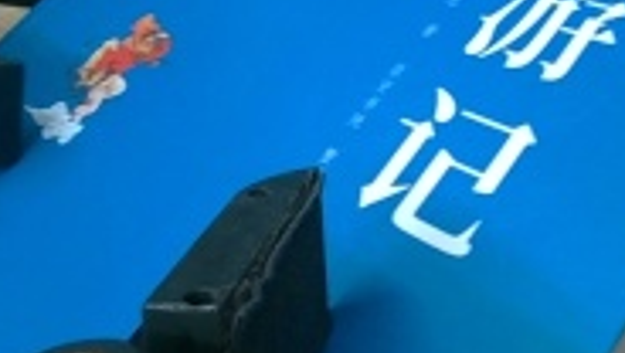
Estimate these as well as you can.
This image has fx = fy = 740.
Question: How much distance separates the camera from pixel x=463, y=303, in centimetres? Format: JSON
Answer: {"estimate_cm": 9.6}

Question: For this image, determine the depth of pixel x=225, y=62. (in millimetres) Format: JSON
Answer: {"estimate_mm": 149}

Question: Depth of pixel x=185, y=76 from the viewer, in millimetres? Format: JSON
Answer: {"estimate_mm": 153}

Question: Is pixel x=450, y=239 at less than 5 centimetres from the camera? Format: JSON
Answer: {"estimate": false}

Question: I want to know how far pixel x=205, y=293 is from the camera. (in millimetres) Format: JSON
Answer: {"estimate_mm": 64}

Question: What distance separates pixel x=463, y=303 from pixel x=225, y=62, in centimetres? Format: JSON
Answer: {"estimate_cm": 7.5}

